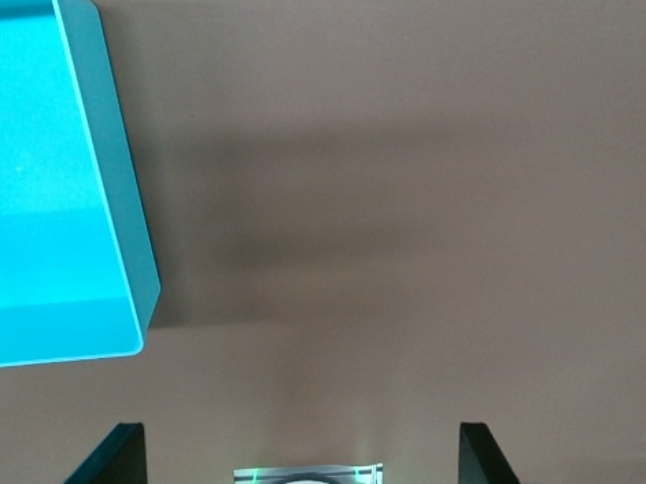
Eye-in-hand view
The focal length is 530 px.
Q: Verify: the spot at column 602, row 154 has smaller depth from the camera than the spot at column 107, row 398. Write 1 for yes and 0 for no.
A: 1
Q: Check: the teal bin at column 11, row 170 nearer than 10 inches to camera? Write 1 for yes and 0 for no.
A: 0
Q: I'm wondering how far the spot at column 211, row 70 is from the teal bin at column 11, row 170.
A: It comes to 8.9 inches.
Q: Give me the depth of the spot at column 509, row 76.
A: I'd estimate 19.8 inches.
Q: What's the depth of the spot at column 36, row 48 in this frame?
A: The spot at column 36, row 48 sits about 19.1 inches away.
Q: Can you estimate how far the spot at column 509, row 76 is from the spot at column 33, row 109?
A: approx 18.0 inches
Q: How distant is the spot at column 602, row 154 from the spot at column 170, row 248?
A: About 18.2 inches apart.
